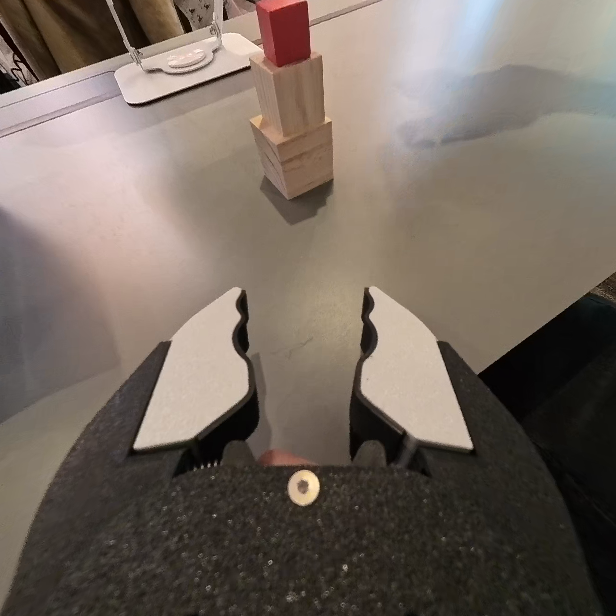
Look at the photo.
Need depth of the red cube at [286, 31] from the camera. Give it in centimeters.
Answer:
15.9 cm
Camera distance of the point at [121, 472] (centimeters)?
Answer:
5.5 cm
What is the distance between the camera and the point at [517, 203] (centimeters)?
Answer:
20.8 cm
